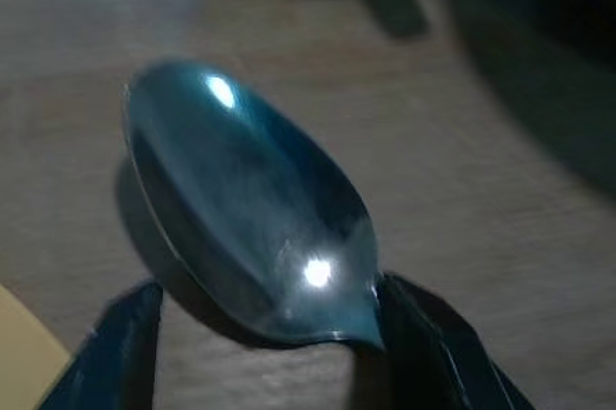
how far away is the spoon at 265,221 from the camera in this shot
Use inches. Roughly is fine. 4 inches
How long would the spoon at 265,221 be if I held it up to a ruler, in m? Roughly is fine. 0.07 metres
